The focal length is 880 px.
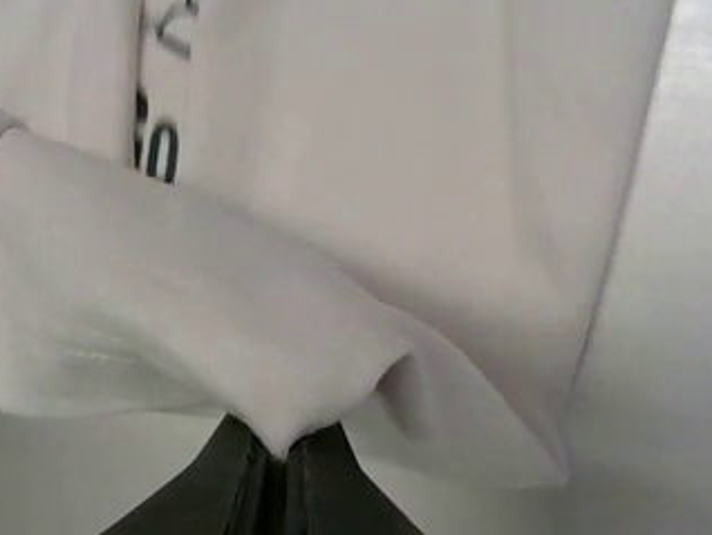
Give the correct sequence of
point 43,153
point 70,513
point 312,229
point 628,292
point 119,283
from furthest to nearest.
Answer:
point 70,513, point 312,229, point 628,292, point 43,153, point 119,283

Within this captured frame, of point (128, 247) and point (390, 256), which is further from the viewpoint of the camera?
point (390, 256)

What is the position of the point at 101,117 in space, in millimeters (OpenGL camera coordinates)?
(-82, 48, -282)

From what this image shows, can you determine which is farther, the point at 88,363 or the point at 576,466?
the point at 576,466

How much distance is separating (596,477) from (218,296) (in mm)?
125

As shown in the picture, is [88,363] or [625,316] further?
[625,316]

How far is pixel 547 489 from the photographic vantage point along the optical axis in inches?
9.38

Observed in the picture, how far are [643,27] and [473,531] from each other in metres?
0.14

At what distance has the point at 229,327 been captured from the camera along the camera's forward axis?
154mm

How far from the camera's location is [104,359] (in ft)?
0.59

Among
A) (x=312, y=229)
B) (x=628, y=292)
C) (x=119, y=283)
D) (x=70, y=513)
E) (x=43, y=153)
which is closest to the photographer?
(x=119, y=283)

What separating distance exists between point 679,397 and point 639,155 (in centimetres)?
6.2

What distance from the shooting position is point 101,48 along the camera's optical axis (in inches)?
11.06

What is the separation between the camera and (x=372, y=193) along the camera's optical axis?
25.1 cm

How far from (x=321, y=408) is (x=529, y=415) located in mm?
119

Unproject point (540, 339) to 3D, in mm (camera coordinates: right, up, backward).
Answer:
(50, -19, -237)

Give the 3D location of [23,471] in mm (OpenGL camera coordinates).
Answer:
(-118, -72, -304)

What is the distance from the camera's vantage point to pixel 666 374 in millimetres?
226

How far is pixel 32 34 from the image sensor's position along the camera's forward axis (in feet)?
0.95

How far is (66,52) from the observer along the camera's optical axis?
28.6 centimetres

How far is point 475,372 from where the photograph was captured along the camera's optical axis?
20.6 cm

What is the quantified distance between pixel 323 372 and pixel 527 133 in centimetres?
11.7

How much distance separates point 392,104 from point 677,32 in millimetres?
75
